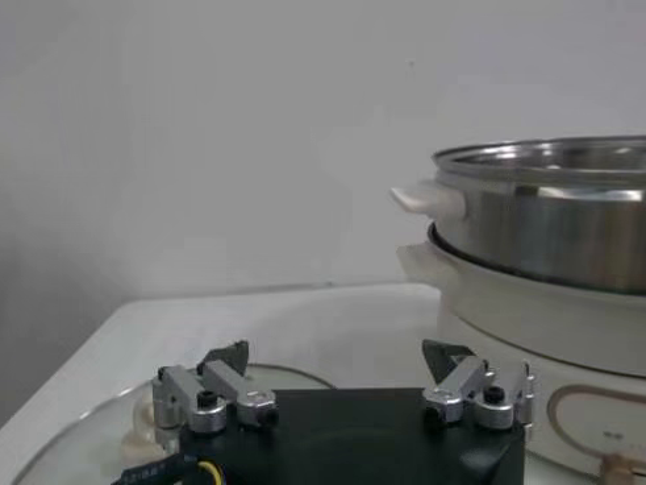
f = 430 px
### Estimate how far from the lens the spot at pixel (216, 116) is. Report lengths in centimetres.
Approximately 60.5 cm.

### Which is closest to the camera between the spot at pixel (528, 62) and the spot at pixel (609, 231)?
The spot at pixel (609, 231).

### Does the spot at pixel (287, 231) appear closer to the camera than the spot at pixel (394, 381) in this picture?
No.

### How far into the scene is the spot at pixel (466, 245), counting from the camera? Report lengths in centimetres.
Approximately 32.1 cm.

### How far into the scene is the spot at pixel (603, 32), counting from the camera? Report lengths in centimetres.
Approximately 60.4 cm.

